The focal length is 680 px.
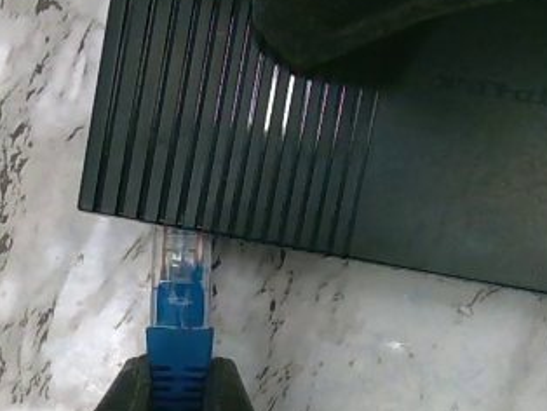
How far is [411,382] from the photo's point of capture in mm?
149

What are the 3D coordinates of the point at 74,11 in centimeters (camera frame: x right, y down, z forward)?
(-4.4, -4.3, 15.4)

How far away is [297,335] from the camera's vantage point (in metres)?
0.150

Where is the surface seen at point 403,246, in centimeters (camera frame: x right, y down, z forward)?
(2.3, 0.8, 12.5)

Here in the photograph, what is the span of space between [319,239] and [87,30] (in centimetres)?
7.3

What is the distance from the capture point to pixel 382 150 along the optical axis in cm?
12.4

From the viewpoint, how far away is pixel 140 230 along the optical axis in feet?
0.497

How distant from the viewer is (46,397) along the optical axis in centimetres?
15.0

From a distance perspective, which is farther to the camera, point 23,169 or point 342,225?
point 23,169

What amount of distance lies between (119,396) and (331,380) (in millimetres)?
53

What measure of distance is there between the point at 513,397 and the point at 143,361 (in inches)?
3.16

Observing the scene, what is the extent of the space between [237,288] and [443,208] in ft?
0.162

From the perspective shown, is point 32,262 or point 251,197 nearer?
point 251,197

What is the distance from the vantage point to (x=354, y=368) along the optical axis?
0.149 m

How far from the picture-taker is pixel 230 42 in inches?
4.90

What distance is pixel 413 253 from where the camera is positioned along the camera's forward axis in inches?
4.92

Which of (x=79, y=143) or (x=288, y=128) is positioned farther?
(x=79, y=143)

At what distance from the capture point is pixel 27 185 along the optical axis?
152 mm

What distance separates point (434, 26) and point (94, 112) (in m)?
0.062

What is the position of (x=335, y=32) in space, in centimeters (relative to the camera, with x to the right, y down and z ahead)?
(1.0, -2.7, 11.3)

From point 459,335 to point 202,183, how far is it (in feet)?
0.219
